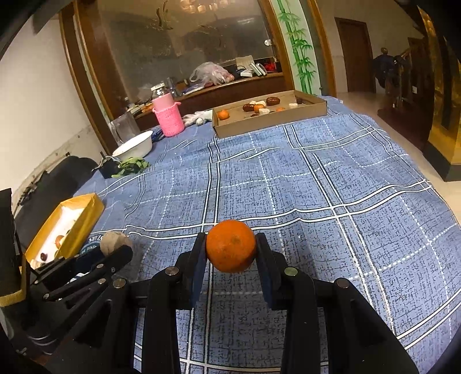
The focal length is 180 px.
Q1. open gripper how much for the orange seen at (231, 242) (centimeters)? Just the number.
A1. 3.0

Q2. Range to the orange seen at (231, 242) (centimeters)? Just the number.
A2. 9.8

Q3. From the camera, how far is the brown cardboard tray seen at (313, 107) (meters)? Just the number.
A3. 0.366

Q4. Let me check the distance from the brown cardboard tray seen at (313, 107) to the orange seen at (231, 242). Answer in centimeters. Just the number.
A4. 41.4

